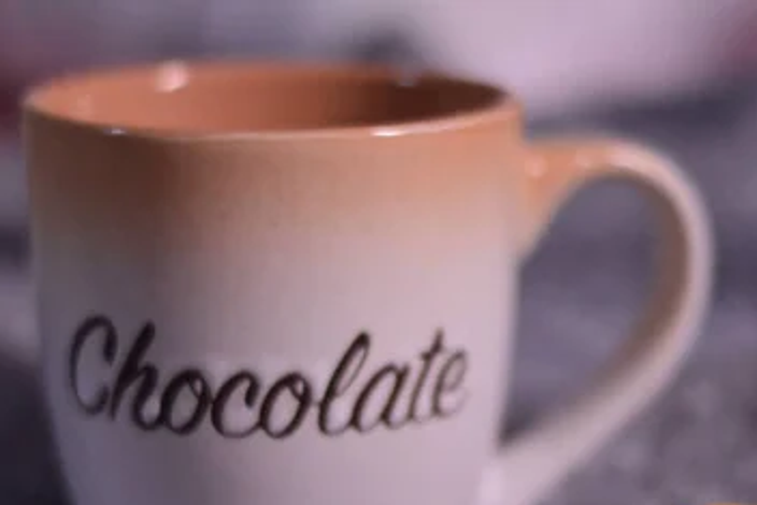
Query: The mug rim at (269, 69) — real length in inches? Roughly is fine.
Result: 4
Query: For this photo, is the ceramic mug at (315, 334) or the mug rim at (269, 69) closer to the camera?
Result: ceramic mug
